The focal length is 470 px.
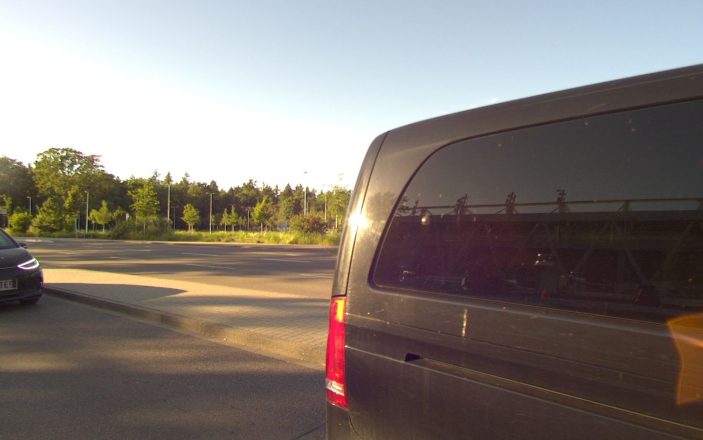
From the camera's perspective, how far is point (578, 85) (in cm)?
134

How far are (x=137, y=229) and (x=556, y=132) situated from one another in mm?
51710

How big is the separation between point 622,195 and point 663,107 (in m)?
0.22

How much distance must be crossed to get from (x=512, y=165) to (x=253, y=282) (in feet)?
35.2

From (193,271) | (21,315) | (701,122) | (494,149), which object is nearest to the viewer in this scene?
(701,122)

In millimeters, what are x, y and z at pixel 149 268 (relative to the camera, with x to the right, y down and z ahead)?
(-7088, 1657, 15882)

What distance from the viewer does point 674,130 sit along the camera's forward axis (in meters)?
1.14

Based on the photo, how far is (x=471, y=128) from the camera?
55.8 inches

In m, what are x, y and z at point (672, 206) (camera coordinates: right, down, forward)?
(0.76, -0.03, 1.17)

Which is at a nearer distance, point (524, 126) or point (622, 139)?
point (622, 139)

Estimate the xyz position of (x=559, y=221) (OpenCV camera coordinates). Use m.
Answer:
(0.55, 0.00, 1.28)

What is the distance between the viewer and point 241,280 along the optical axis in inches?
481

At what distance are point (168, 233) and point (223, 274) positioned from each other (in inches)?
1353

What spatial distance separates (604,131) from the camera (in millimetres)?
1236

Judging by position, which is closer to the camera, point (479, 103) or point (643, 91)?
point (643, 91)

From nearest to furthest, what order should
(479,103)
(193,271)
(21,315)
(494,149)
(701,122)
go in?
(701,122) < (494,149) < (479,103) < (21,315) < (193,271)

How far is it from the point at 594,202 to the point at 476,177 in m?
0.32

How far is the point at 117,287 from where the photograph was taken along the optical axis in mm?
9615

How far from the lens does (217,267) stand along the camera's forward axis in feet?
52.7

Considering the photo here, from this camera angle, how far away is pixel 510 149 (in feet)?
4.51

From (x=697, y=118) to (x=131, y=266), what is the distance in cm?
1789

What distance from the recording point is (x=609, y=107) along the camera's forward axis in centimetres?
125

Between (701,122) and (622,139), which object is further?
(622,139)
